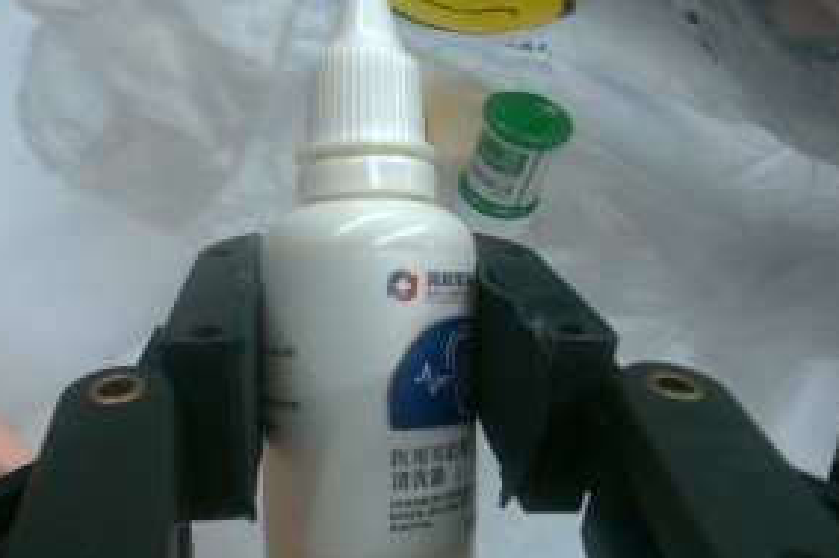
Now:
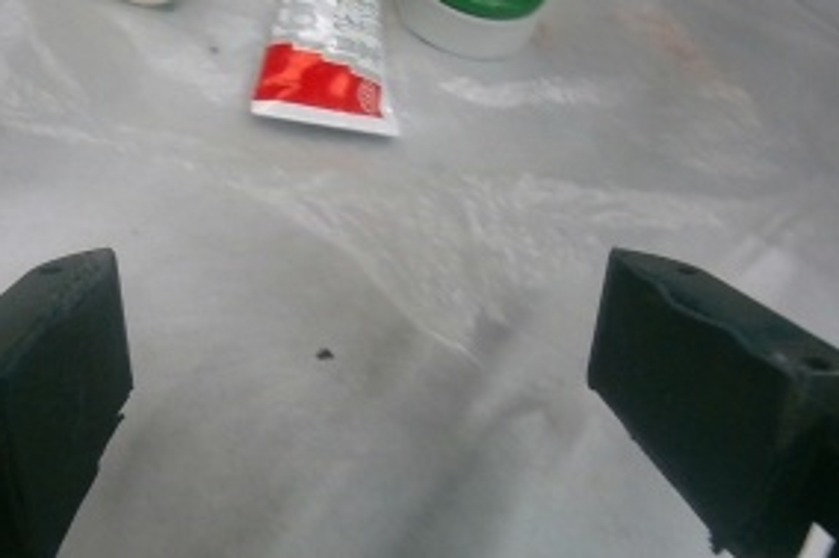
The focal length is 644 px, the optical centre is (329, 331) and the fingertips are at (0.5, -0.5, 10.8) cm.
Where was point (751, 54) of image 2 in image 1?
[662, 228]
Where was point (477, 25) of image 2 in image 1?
[496, 223]
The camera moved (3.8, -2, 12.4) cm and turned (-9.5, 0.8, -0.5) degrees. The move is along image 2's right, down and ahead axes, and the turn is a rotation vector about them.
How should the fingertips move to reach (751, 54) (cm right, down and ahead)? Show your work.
In image 1: (662, 228)
Lens distortion: small
Corrected for the turn = (662, 228) rotated by (9.5, -0.8, 0.5) degrees = (665, 119)
Disparity in x = 665 − 751 = -86 px
Pixels from centre = 665 − 329 = 336 px
Depth = (focal length × move right − pixels from centre × move ahead) ÷ disparity = (644 × 3.8 − 336 × 12.4) ÷ (-86) = (2447.2 − 4166.4) ÷ (-86) = -1719.2 ÷ (-86) = 20.0 cm
Right of the camera ≈ 13.3 cm
Down from the camera ≈ -8.7 cm
Offset = (right, down, depth) − fingertips = (13.3, -8.7, 20.0) − (0.5, -0.5, 10.8) = (12.8, -8.2, 9.2) cm
Between the fingers? no
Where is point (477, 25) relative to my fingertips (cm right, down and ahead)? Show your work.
In image 1: (496, 223)
Lens distortion: small
Corrected for the turn = (496, 223) rotated by (9.5, -0.8, 0.5) degrees = (495, 111)
Disparity in y = 111 − 25 = 86 px
Pixels from centre = 111 − 331 = -220 px
Depth = (focal length × move down − pixels from centre × move ahead) ÷ disparity = (644 × (-2) − (-220) × 12.4) ÷ 86 = (-1288 − (-2728)) ÷ 86 = 1440 ÷ 86 = 16.7 cm
Right of the camera = (x − centre x) × depth ÷ focal length = (477 − 329) × 16.7 ÷ 644 = 3.8 cm
Down from the camera = (y − centre y) × depth ÷ focal length = (25 − 331) × 16.7 ÷ 644 = -7.9 cm
Offset = (right, down, depth) − fingertips = (3.8, -7.9, 16.7) − (0.5, -0.5, 10.8) = (3.3, -7.4, 5.9) cm
Between the fingers? no
